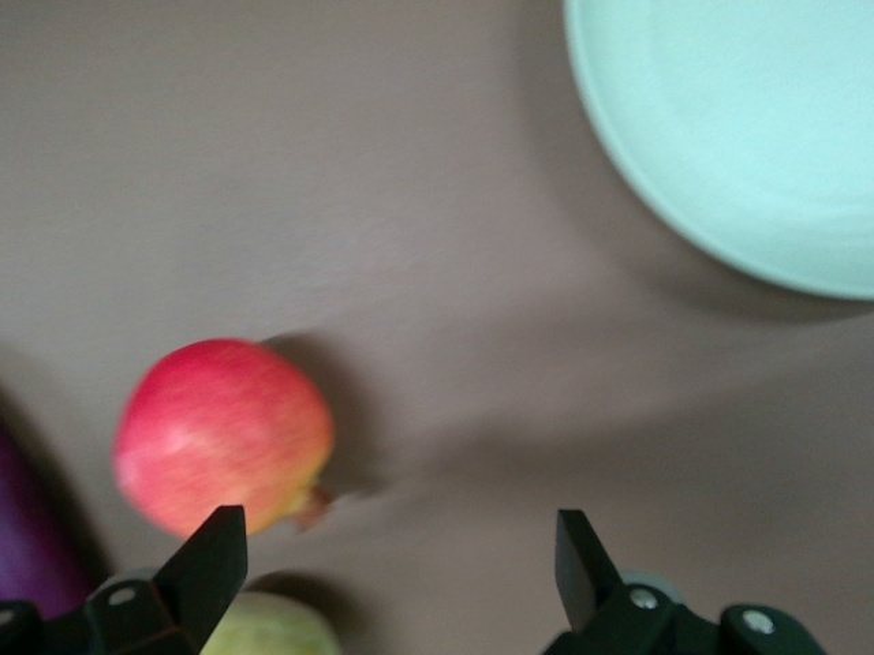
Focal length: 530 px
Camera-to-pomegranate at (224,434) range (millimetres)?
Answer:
About 193 mm
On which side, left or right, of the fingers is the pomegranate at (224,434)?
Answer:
Left
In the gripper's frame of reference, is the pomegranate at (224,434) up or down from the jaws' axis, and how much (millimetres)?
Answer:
Up: 18 mm
